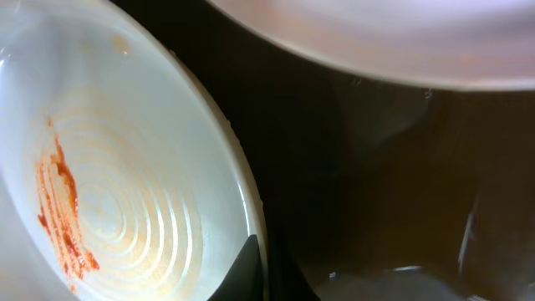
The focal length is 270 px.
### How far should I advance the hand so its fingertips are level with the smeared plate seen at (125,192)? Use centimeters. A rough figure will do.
4 cm

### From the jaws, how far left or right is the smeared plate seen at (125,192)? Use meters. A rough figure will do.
0.07 m left

